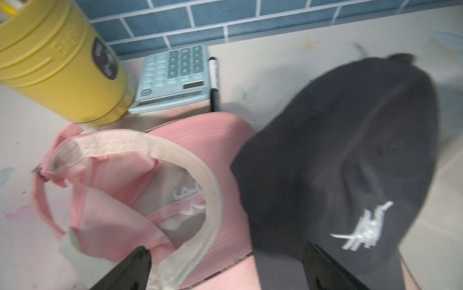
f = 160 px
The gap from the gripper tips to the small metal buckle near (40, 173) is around 210 mm.
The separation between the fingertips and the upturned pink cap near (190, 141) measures 149 mm.
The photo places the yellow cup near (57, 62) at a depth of 168 mm.
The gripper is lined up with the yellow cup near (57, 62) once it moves 175 mm to the left and 93 mm up.
